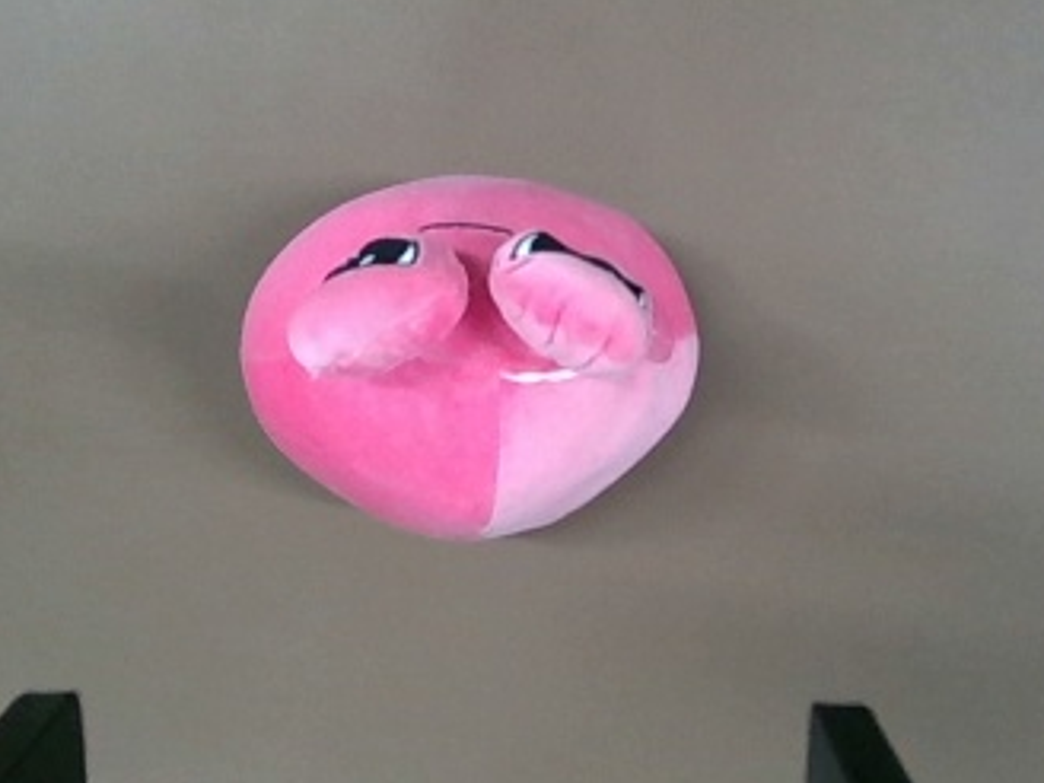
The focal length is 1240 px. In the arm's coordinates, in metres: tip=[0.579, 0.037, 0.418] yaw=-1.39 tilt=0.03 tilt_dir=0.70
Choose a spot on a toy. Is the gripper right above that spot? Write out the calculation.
Toy: at (472, 351)
Spot straight below the gripper: (513, 393)
Offset right in the picture ≈ -0.013 m
Offset up in the picture ≈ 0.016 m
Picture right, in the arm's axes = (cos(yaw), sin(yaw)) = (cos(-1.39), sin(-1.39)) = (0.180, -0.984)
Picture up, in the arm's axes = (-sin(yaw), cos(yaw)) = (0.984, 0.180)
Move = offset right * picture right + offset up * picture up = -0.013 * (0.180, -0.984) + 0.016 * (0.984, 0.180) = (0.013, 0.016) m
Goal = tip + move = (0.579, 0.037) + (0.013, 0.016) = (0.592, 0.053) m
Length of the move = sqrt(0.013^2 + 0.016^2) = 0.021 m
Lined up (within 0.02 m)? 0.021 >= 0.02, so no
